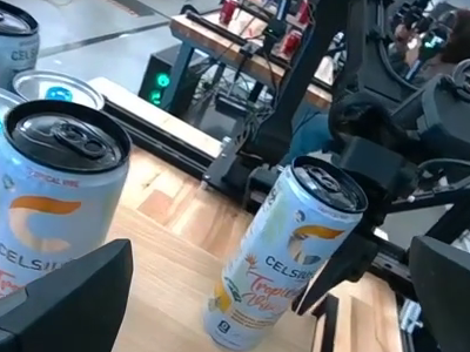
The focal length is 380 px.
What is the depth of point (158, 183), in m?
0.682
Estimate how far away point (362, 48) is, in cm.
39.9
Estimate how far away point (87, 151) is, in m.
0.163
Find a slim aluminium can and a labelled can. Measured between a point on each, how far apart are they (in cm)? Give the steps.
Slim aluminium can: pixel (37, 83), depth ~ 22.9 cm
Labelled can: pixel (308, 216), depth ~ 23.1 cm
Difference across the image ~ 18.3 cm
Depth difference = 23.1 - 22.9 = 0.2 cm
Straight-line distance = sqrt(difference across the image**2 + depth difference**2) = sqrt(18.3**2 + 0.2**2) = 18.3 cm
